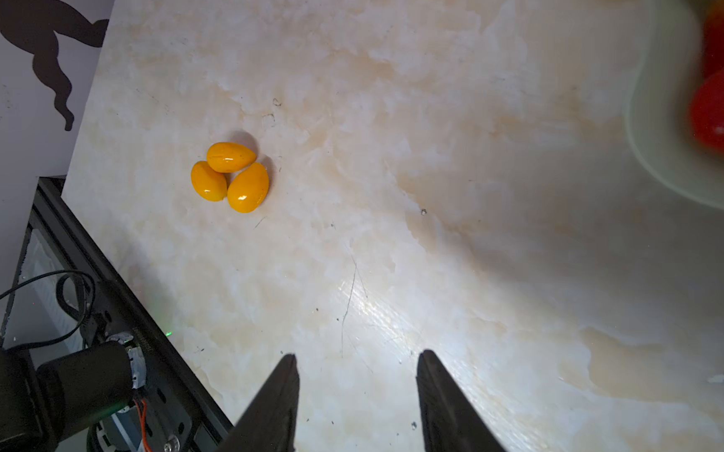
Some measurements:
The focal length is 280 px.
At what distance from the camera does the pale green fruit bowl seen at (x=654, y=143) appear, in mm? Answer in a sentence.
The pale green fruit bowl seen at (x=654, y=143) has a depth from the camera of 90 millimetres.

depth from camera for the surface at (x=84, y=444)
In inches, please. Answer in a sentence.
The surface at (x=84, y=444) lies at roughly 12.1 inches from the camera.

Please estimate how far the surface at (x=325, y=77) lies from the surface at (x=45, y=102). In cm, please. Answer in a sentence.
The surface at (x=325, y=77) and the surface at (x=45, y=102) sit about 43.5 centimetres from each other.

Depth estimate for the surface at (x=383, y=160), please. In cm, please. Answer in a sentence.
The surface at (x=383, y=160) has a depth from the camera of 18.5 centimetres.

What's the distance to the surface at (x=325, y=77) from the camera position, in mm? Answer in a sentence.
The camera sees the surface at (x=325, y=77) at a depth of 201 millimetres.

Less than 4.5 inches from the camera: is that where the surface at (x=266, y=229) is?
No

